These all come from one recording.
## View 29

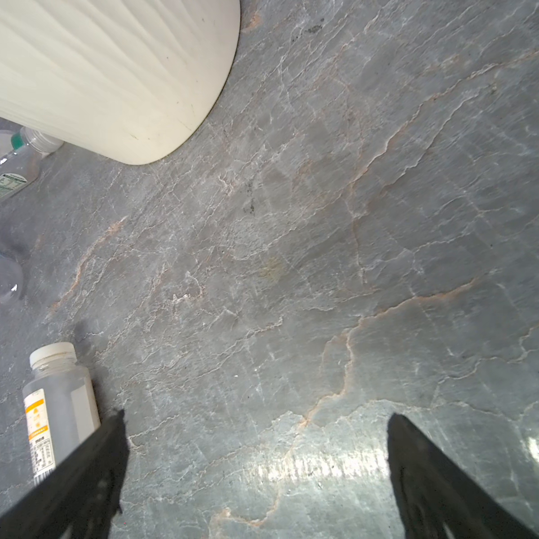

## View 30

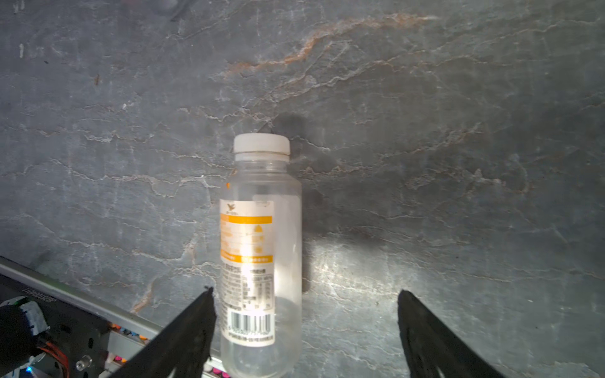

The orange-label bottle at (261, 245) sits 4.6 centimetres from the gripper's fingertips.
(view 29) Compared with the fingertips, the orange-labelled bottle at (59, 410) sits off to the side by 18.3 centimetres left.
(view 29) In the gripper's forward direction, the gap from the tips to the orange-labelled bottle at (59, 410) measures 13.4 centimetres.
